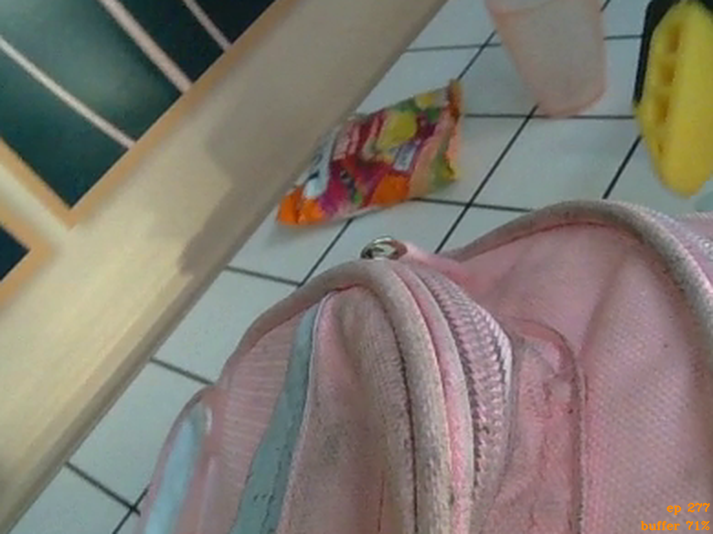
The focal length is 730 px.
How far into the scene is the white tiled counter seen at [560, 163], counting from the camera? around 51.7 centimetres
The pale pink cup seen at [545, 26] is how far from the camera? around 49.6 centimetres
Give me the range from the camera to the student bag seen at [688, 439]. around 8.6 centimetres
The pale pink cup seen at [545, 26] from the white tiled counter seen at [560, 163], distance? around 9.3 centimetres
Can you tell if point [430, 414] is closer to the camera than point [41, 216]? yes
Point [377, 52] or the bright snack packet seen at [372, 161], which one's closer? the bright snack packet seen at [372, 161]
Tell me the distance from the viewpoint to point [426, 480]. around 8.1 centimetres
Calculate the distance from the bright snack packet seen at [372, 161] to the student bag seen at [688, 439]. around 49.5 centimetres
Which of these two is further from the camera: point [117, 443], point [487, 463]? point [117, 443]
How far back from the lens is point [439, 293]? around 10.1 centimetres
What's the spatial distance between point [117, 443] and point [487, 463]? around 50.0 centimetres
